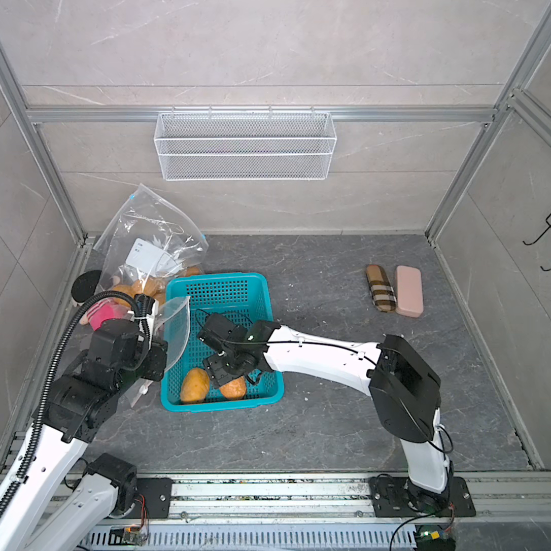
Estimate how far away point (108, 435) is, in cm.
83.6
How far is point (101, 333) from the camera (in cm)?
51.6
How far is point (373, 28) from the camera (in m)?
0.80
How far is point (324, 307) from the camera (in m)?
1.05
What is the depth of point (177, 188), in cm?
113.4
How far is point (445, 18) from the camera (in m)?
0.79
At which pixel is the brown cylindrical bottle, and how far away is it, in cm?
(383, 293), 104.8 cm
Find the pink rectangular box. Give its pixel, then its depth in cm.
(409, 303), 103.1 cm
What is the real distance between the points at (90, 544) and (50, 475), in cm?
39.8
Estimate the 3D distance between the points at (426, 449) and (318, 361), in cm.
20.9
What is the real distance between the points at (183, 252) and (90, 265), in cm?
35.3
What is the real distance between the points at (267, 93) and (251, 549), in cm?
98.6
